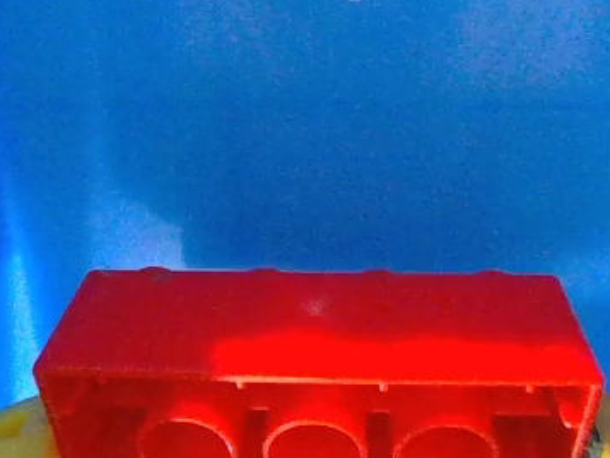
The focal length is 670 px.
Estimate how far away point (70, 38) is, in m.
0.11
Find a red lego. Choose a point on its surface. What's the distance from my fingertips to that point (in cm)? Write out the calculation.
Where the fingertips would meet: pixel (324, 435), depth ≈ 9.3 cm
Red lego: pixel (376, 409), depth ≈ 8.1 cm
Ahead = object depth - fingertip depth = 8.1 - 9.3 = -1.2 cm
Right of the fingertips ≈ 0.6 cm
Down from the fingertips ≈ -0.8 cm
Total distance = √(ahead² + right² + down²) = √((-1.2)² + 0.6² + (-0.8)²) = 1.6 cm
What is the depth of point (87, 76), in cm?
11.1
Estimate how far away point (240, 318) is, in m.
0.08
